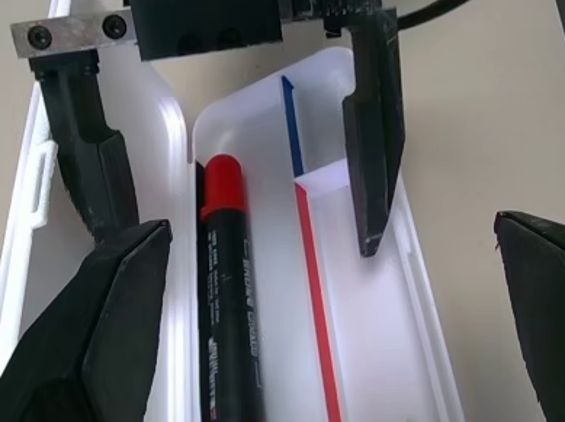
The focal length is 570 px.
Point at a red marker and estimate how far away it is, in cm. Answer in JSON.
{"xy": [237, 405], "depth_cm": 19.7}
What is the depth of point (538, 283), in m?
0.10
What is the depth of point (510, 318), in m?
0.19
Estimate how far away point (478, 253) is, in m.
0.21
